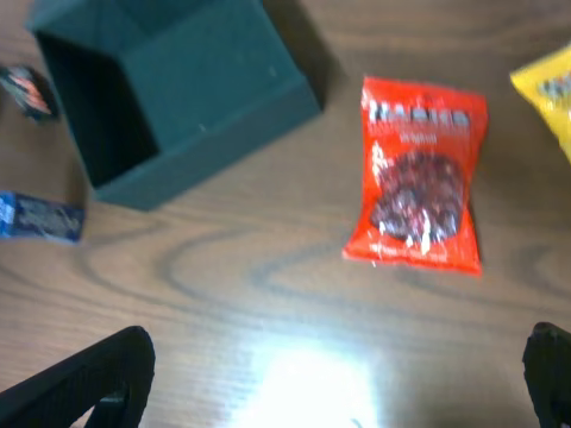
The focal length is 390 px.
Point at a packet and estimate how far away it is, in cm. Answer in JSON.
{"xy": [425, 119], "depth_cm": 33.4}
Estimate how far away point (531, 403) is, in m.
0.310
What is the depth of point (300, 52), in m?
0.389
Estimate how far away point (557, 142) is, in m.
0.339
